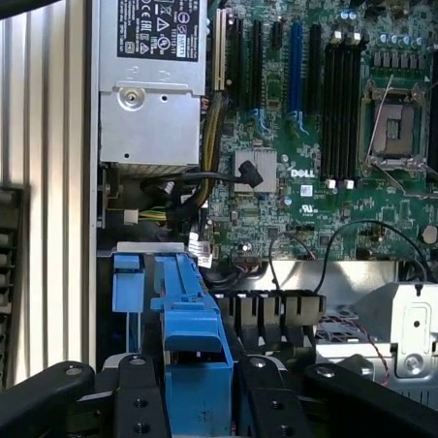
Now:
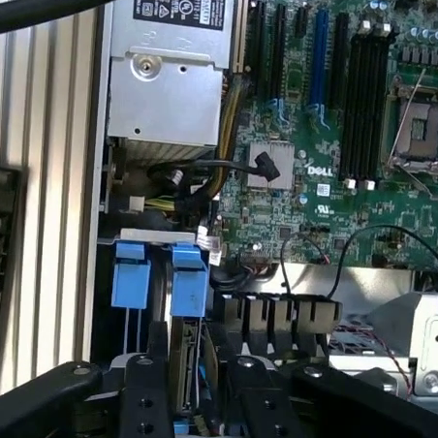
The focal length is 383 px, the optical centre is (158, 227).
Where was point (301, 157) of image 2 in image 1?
[284, 161]
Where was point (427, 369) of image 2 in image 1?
[408, 353]
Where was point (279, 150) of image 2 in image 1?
[262, 156]
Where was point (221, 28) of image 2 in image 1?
[196, 60]
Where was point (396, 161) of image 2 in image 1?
[374, 160]
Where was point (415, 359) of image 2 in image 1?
[395, 345]
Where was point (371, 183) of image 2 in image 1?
[350, 182]
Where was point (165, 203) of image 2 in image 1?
[157, 214]
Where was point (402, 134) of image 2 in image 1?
[377, 134]
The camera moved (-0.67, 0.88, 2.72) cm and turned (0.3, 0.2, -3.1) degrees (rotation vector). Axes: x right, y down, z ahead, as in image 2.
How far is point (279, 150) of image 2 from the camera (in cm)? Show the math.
Same point in image 1: (262, 156)
Lens distortion: small
Without the rotation = (262, 156) rotated by (-0.3, -0.2, 3.1) degrees = (264, 164)
Shift in x = 264 − 279 = -15 px
Pixels from centre = 264 − 158 = 106 px
Depth = (focal length × move right − pixels from centre × move ahead) ÷ shift = (383 × (-0.67) − 106 × 2.72) ÷ (-15) = (-256.61 − 288.32) ÷ (-15) = -544.93 ÷ (-15) = 36.3 cm
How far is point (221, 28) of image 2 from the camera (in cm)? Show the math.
Same point in image 1: (196, 60)
Lens distortion: small
Without the rotation = (196, 60) rotated by (-0.3, -0.2, 3.1) degrees = (203, 65)
Shift in y = 65 − 28 = 37 px
Pixels from centre = 65 − 227 = -162 px
Depth = (focal length × move down − pixels from centre × move ahead) ÷ shift = (383 × 0.88 − (-162) × 2.72) ÷ 37 = (337.04 − (-440.64)) ÷ 37 = 777.68 ÷ 37 = 21.0 cm
